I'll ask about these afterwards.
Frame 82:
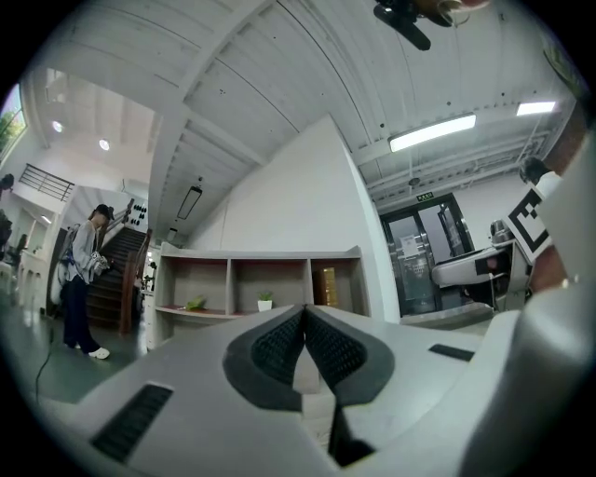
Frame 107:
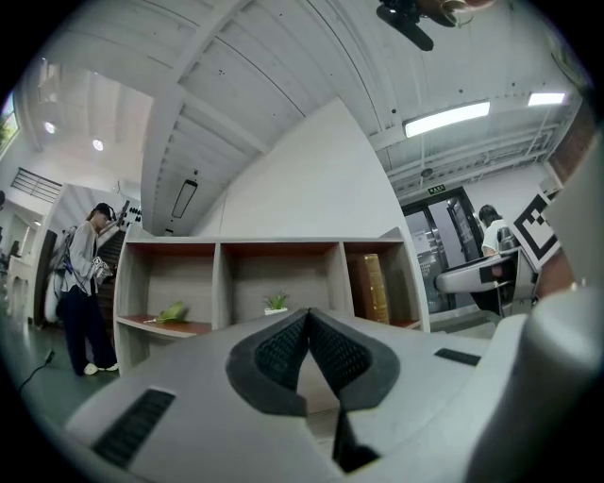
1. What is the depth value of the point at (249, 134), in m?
1.23 meters.
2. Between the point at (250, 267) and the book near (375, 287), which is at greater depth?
The point at (250, 267).
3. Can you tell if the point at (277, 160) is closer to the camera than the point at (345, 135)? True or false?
False.
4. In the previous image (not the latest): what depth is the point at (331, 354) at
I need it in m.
0.07 meters.
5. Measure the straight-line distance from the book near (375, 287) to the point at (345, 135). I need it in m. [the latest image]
1.03 meters.
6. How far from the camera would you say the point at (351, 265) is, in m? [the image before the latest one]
0.67 meters.
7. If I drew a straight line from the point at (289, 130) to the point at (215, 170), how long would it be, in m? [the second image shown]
1.25 meters.
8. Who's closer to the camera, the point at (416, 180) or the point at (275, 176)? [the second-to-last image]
The point at (275, 176).
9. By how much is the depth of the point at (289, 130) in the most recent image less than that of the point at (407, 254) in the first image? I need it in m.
1.24 meters.
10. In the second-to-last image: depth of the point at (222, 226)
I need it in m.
2.03 meters.
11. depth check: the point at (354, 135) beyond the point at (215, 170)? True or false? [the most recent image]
False.
